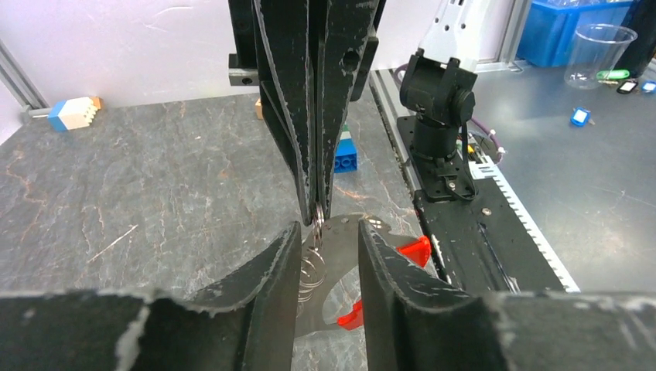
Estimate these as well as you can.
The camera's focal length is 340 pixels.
Operator: The gripper must shift which way to line up with the long red clip, left or right?
Robot: Right.
